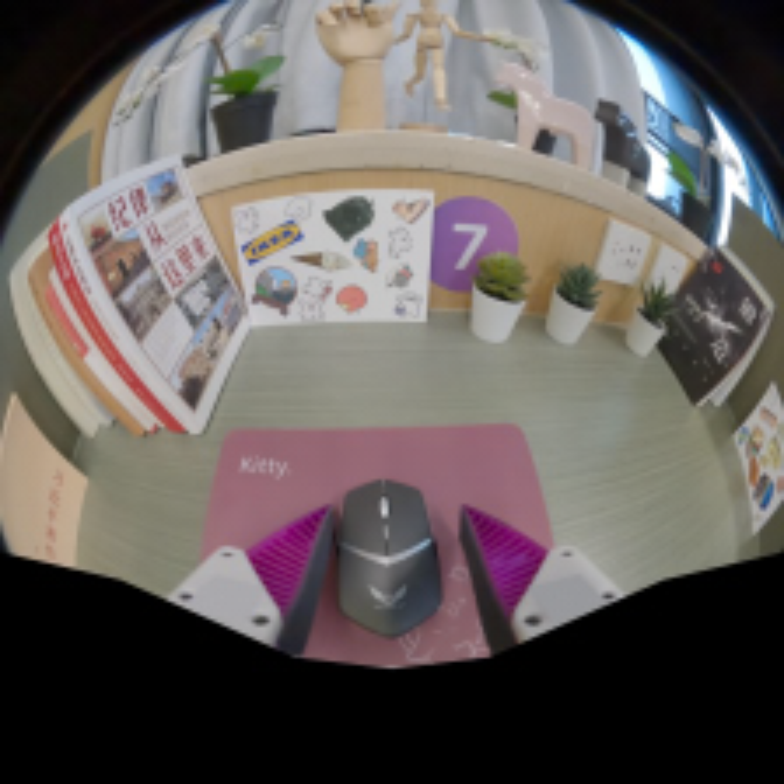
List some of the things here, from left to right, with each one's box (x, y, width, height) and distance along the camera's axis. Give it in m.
pink mouse pad: [203, 424, 350, 244]; 0.216 m
black computer mouse: [336, 480, 105, 157]; 0.156 m
purple round sticker: [430, 196, 88, 98]; 0.288 m
small potted succulent: [472, 252, 56, 91]; 0.292 m
small potted succulent: [546, 266, 56, 80]; 0.299 m
white wall socket: [595, 220, 56, 67]; 0.280 m

